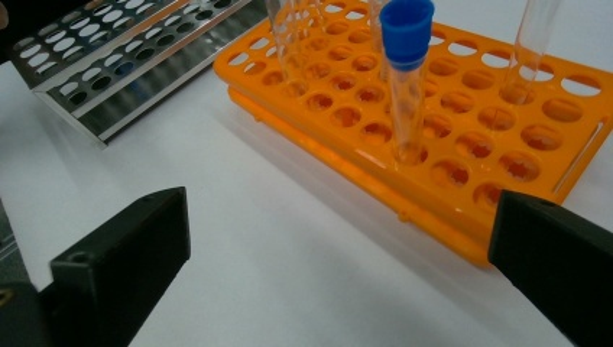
Quick one: depth of the point at column 22, row 136? Use a full sentence.
Answer: The camera sees the point at column 22, row 136 at a depth of 328 millimetres.
What's the range from the camera to the point at column 508, row 45? Use a full sentence.
Answer: Along the camera's viewing axis, the point at column 508, row 45 is 195 millimetres out.
Relative to the camera, is the point at column 265, row 51 nearer than the point at column 382, row 60?
Answer: nope
Any idea how far the point at column 155, row 321 is from the point at column 265, row 51? Use a full sentence.
Answer: The estimated distance from the point at column 265, row 51 to the point at column 155, row 321 is 202 millimetres.
